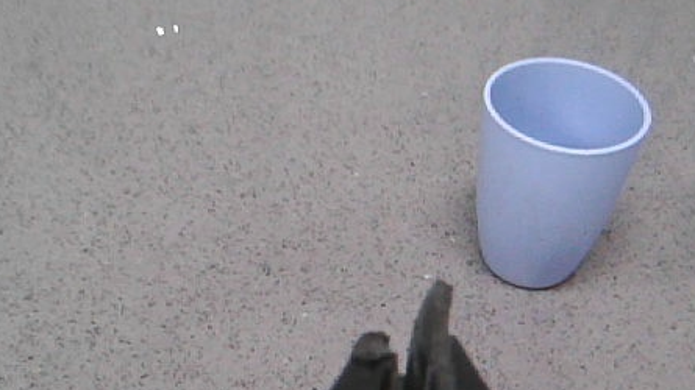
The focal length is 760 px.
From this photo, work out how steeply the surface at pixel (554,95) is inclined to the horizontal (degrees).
80
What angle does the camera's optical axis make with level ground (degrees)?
41
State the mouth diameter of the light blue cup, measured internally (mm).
73
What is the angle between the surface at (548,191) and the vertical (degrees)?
6
